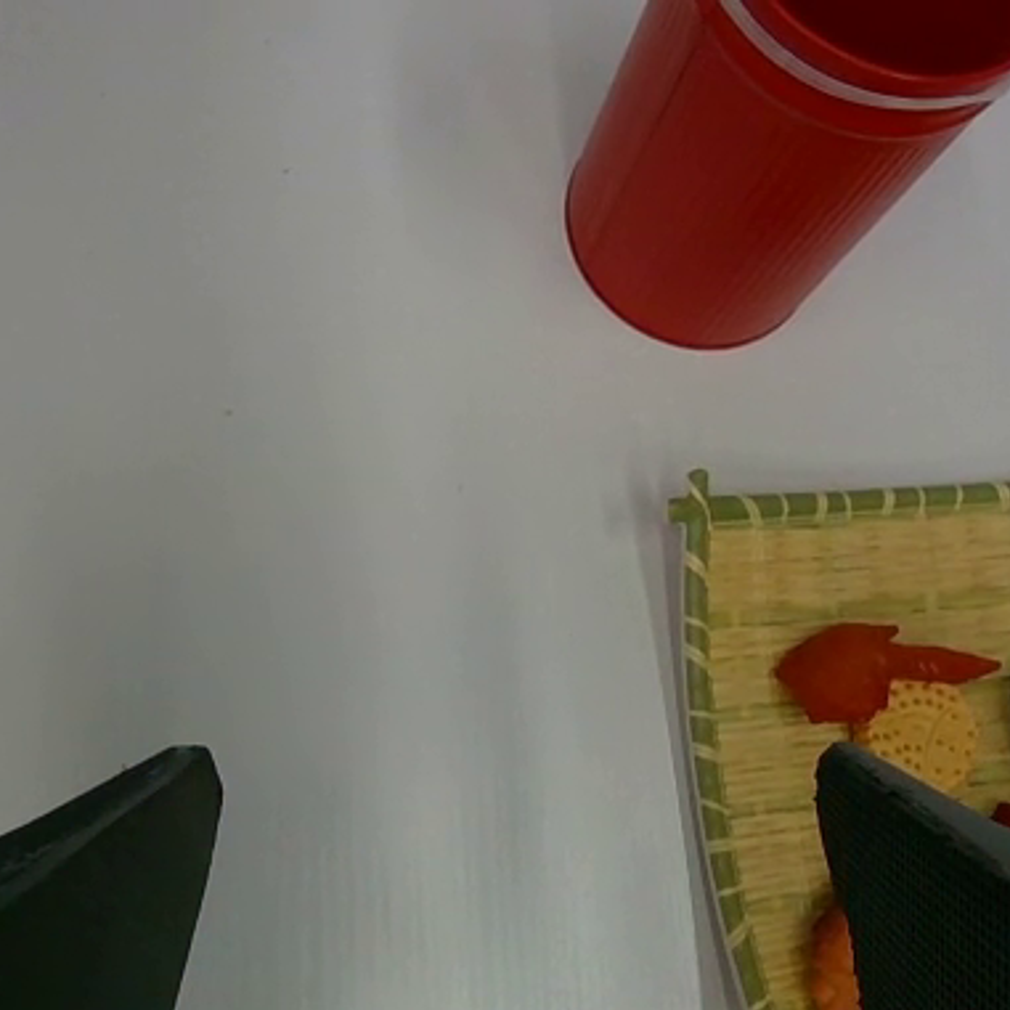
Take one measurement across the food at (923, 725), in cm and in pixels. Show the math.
Real size ≈ 3.8 cm
Edges: (888, 704), (975, 755)
Size in the image = sqrt((975 - 888)^2 + (755 - 704)^2) = 101 px
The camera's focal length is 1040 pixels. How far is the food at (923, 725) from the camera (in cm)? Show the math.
Depth = focal length * real size / size in the image = 1040 * 3.8 / 101 = 39.1 cm
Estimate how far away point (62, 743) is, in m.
0.336
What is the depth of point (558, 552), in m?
0.378
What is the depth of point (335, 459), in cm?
36.9
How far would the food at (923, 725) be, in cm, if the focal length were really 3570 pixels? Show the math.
Depth = focal length * real size / size in the image = 3570 * 3.8 / 101 = 134.3 cm
